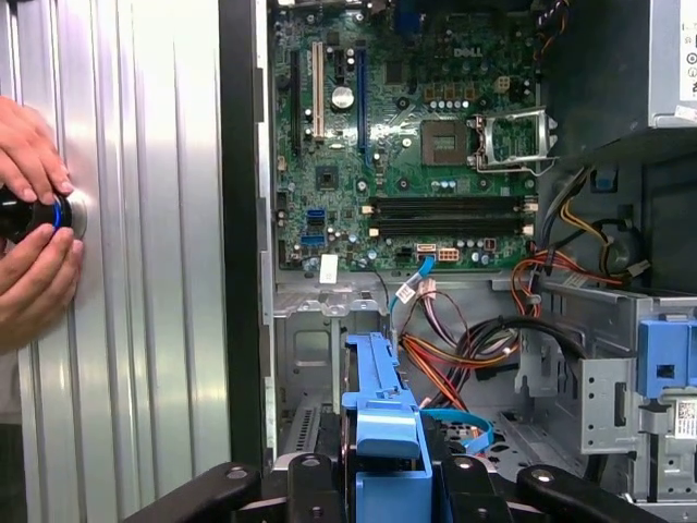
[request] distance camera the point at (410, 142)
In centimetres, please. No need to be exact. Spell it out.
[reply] forty-one centimetres
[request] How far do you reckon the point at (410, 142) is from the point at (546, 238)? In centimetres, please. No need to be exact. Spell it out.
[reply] sixteen centimetres
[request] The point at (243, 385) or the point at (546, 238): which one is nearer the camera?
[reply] the point at (243, 385)
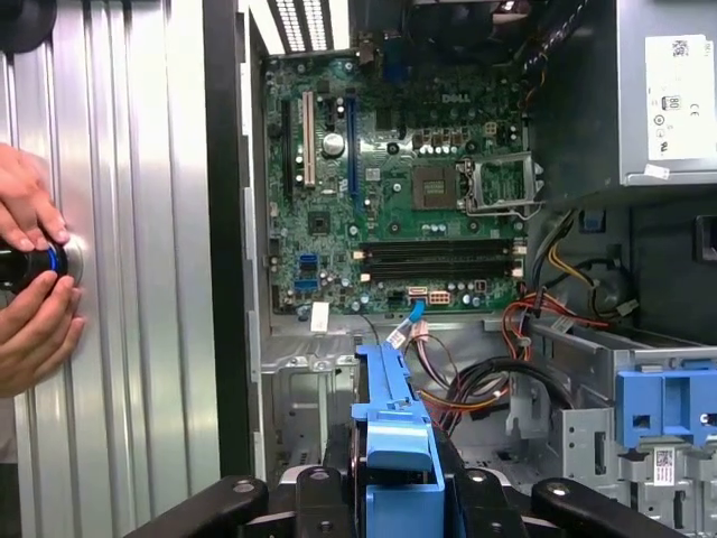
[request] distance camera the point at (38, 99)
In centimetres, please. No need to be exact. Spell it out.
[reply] forty-three centimetres
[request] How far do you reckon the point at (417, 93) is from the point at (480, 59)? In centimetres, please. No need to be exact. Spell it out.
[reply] seven centimetres
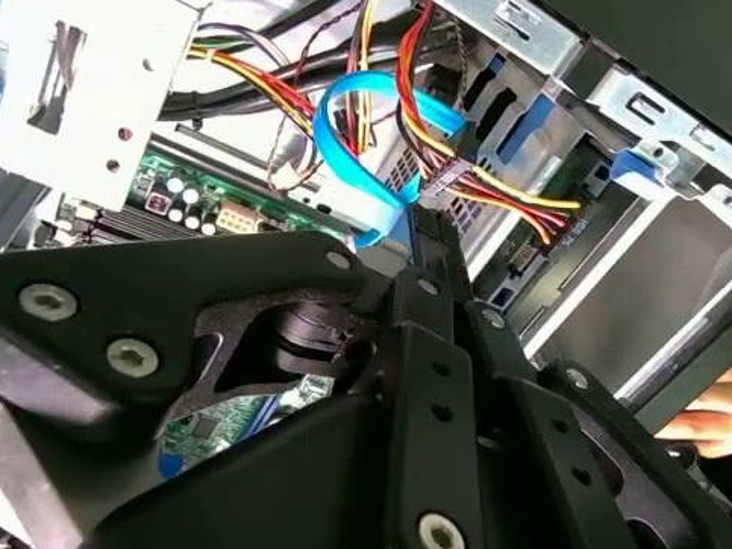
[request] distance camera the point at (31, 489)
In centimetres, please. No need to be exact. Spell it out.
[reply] seven centimetres
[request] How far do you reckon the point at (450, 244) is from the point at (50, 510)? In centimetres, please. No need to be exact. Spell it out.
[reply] eleven centimetres
